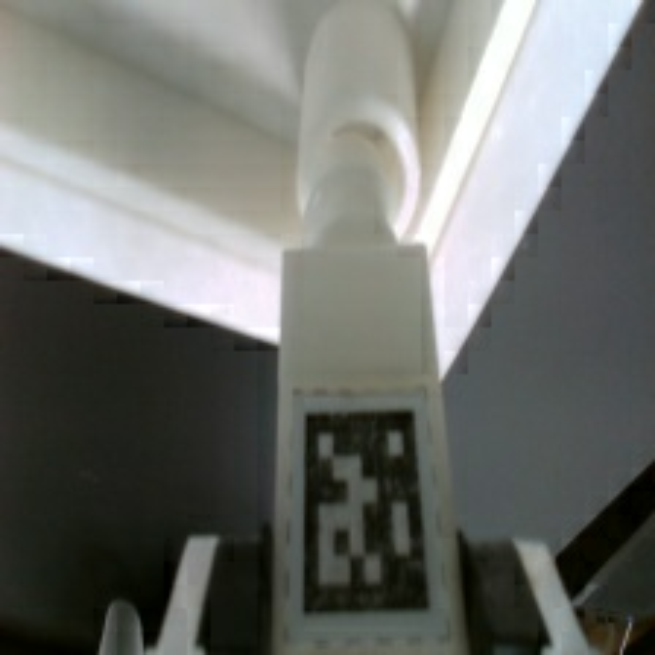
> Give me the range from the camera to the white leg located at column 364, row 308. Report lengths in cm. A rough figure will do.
~8cm
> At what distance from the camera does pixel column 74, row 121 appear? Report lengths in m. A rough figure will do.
~0.13m
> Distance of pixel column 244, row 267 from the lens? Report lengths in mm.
~139mm
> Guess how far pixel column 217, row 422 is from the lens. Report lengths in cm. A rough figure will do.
~23cm
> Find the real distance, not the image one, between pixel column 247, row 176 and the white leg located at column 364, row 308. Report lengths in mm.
~69mm
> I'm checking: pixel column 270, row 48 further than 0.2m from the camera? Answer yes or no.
no
